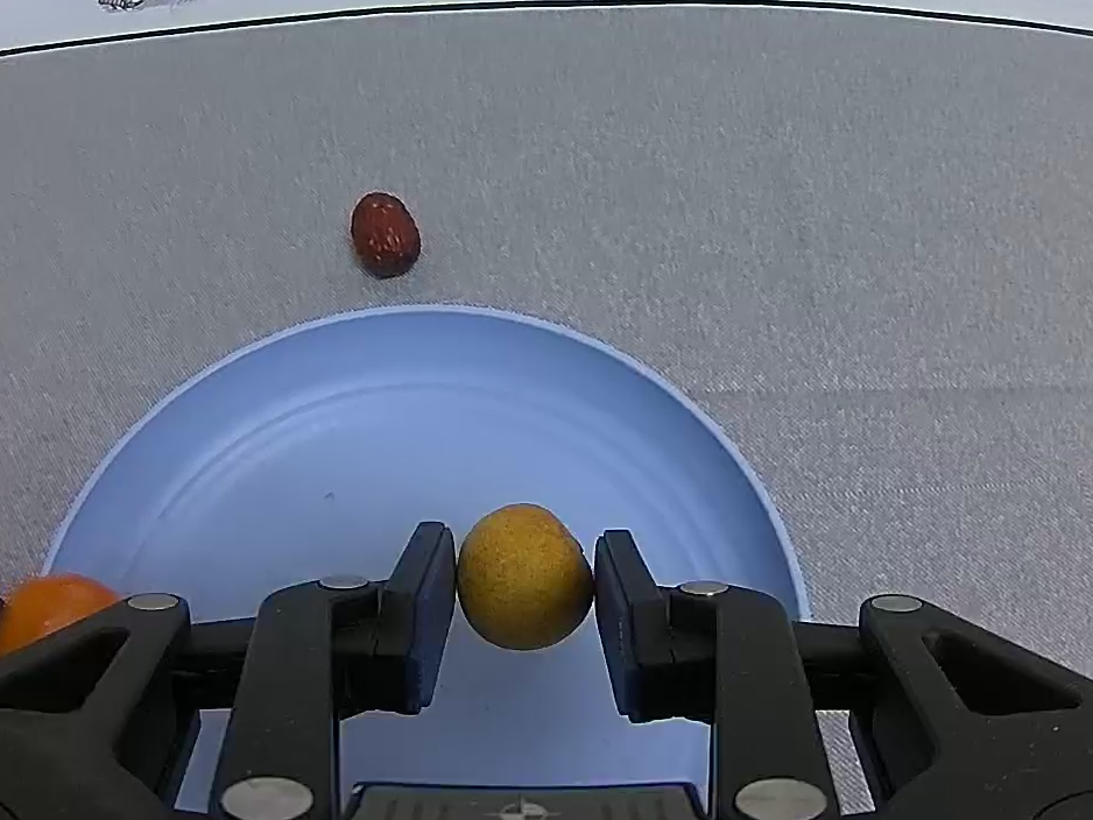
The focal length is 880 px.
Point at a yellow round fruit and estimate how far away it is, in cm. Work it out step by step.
Pixel: (524, 578)
Opposite edges: (489, 513), (555, 645)
Apparent size = √((555 - 489)² + (645 - 513)²) = 148 px
Real size ≈ 2.4 cm
Distance from the camera = focal length · real size / apparent size = 880 · 2.4 / 148 = 14.3 cm
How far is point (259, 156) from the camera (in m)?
0.335
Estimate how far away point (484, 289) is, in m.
0.289
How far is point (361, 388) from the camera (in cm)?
25.1
